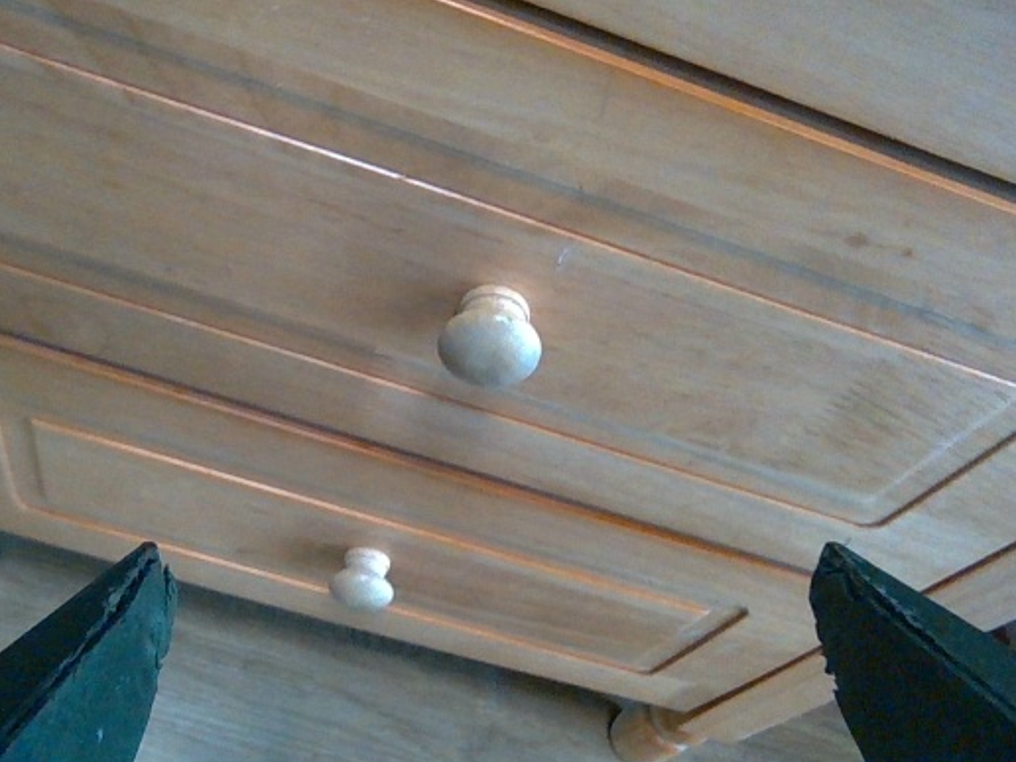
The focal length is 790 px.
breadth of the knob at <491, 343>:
2.4 cm
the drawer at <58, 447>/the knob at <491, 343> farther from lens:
the drawer
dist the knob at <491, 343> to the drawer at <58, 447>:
18.4 cm
